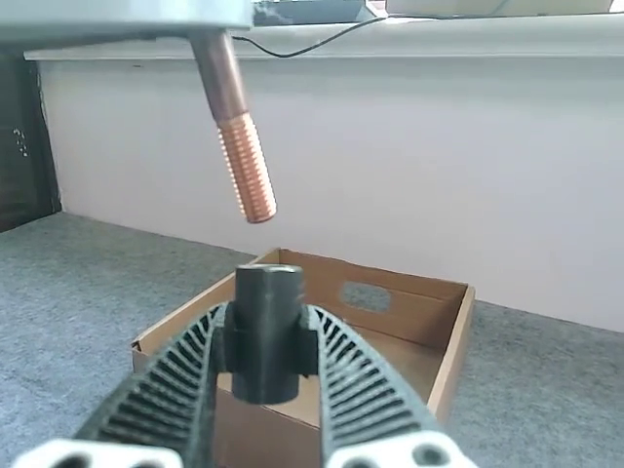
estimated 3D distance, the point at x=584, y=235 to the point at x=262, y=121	337 mm
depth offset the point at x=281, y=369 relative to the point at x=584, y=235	-274 mm
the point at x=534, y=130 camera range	387 mm
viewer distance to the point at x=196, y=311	313 mm
